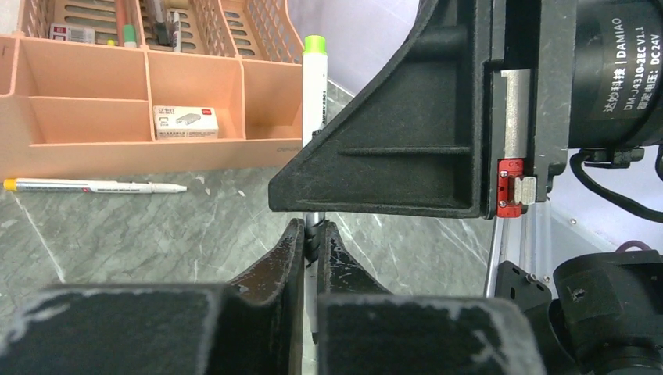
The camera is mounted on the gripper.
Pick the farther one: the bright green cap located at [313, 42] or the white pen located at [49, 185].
The white pen

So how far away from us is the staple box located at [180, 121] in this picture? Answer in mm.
309 millimeters

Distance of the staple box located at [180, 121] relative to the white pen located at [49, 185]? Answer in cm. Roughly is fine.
11 centimeters

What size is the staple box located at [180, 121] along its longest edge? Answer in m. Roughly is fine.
0.05 meters

